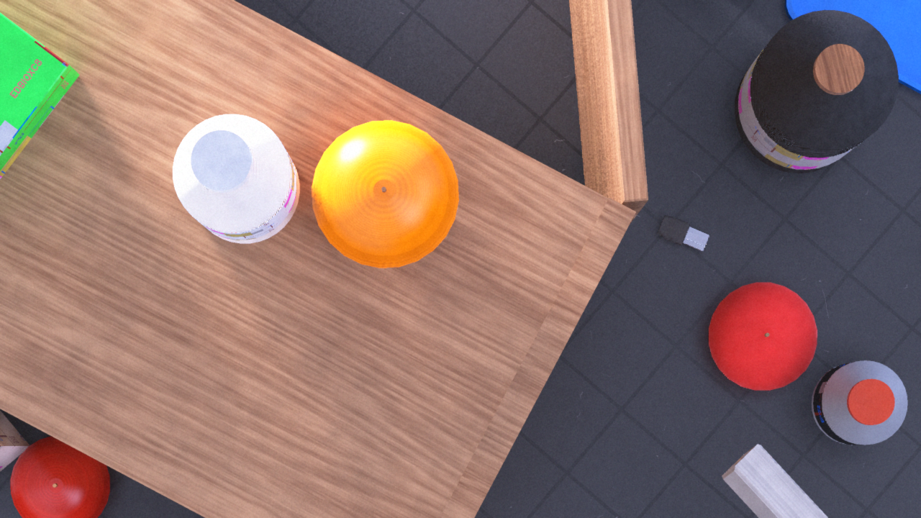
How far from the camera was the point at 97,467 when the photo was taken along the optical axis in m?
2.815

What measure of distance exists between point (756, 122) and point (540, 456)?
0.294m

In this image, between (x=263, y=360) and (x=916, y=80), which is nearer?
(x=263, y=360)

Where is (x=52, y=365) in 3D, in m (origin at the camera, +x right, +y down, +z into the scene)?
(-0.222, 0.058, 2.293)

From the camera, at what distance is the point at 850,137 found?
8.626 ft

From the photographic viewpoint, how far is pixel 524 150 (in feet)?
9.420

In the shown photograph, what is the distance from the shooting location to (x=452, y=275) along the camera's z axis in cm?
229.6

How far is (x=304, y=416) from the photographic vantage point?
2292 mm

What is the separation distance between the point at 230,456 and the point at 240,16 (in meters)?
0.241

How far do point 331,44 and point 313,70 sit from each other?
57.6 cm

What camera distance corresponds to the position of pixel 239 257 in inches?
90.39

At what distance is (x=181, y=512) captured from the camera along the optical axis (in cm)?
286.0

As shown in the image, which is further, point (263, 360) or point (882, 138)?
point (882, 138)

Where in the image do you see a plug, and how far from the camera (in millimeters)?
(682, 233), 2857 millimeters

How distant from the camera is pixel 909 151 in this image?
113.04 inches

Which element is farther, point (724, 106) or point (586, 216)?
point (724, 106)

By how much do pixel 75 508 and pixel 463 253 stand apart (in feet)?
1.950

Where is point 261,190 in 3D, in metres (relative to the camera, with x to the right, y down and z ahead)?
(-0.101, -0.035, 2.132)
